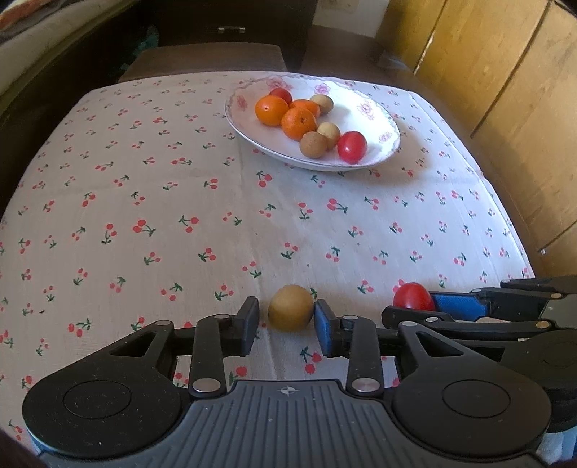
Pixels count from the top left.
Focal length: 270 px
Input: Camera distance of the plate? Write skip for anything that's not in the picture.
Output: 273 mm
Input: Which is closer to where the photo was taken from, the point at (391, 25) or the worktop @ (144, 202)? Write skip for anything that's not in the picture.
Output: The worktop @ (144, 202)
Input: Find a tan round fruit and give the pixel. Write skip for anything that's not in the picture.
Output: (290, 307)
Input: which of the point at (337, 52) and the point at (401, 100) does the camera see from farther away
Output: The point at (337, 52)
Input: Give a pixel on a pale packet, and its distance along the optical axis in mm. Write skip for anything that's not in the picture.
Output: skip
